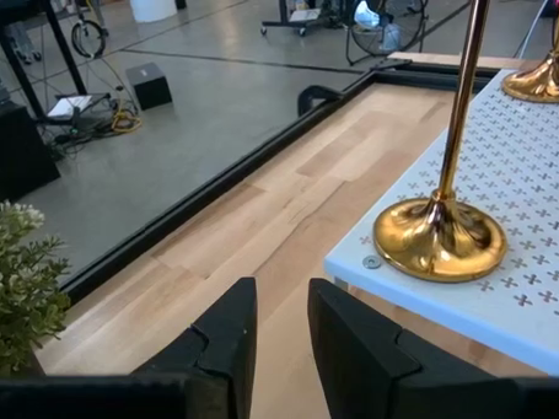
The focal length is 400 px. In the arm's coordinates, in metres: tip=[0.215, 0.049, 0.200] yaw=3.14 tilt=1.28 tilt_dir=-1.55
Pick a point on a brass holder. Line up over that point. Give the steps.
Brass holder: at (441, 241)
Where the gripper would land: below the image
Gap right in the image: about 0.086 m
Gap up in the image: about 0.083 m
Image right, in the arm's axes = (cos(yaw), sin(yaw)) = (cos(3.14), sin(3.14)) = (-1.000, 0.002)
Image up, in the arm's axes = (-sin(yaw), cos(yaw)) = (-0.002, -1.000)
Move = gap right * image right + gap up * image up = 0.086 * (-1.000, 0.002) + 0.083 * (-0.002, -1.000) = (-0.086, -0.083) m
Goal = tip + move = (0.215, 0.049) + (-0.086, -0.083) = (0.129, -0.034) m
Distance to move = sqrt((-0.086)^2 + (-0.083)^2) = 0.120 m
Lined up to begin with (within 0.02 m)? 0.120 >= 0.02, so no
